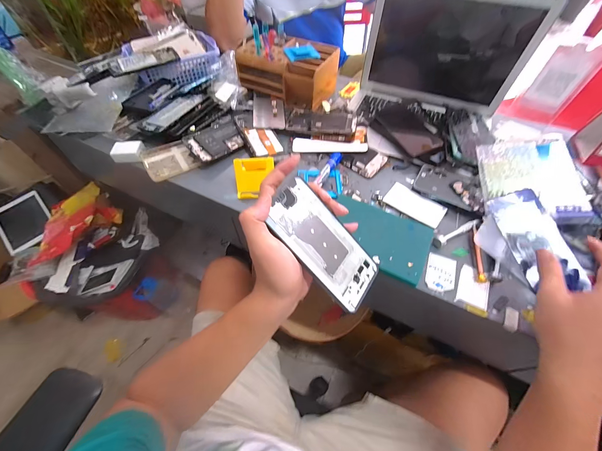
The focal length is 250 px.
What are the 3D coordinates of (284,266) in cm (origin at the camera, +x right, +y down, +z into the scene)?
(-1.7, 4.2, 25.6)

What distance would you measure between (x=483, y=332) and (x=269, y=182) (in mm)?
527

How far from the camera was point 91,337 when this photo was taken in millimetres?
1022

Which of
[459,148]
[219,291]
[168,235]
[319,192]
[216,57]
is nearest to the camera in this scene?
[319,192]

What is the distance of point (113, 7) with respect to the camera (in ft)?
2.401

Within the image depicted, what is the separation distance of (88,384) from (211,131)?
1.563ft

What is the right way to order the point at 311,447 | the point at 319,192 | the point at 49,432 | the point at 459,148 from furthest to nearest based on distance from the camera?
1. the point at 459,148
2. the point at 311,447
3. the point at 49,432
4. the point at 319,192

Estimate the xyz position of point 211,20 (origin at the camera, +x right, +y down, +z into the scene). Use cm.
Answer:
(-25.6, -58.7, 72.6)

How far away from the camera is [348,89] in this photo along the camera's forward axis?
682 millimetres

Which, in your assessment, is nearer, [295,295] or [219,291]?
[295,295]

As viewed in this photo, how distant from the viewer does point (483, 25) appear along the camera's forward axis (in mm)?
1062

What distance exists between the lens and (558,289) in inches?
11.64

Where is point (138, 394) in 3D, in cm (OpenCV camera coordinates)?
(-19.9, 20.7, 31.0)

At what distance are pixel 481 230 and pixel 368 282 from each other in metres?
0.230

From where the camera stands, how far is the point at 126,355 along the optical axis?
0.946m

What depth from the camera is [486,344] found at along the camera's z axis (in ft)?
1.664

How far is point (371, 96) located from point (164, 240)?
32.15 inches

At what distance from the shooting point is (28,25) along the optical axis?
0.679m

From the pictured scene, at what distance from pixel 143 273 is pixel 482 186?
0.940 meters

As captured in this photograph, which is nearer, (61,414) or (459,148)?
(61,414)

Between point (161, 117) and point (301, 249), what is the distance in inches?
18.41

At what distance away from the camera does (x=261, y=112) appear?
2.375 feet

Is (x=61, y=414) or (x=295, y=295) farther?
(x=61, y=414)
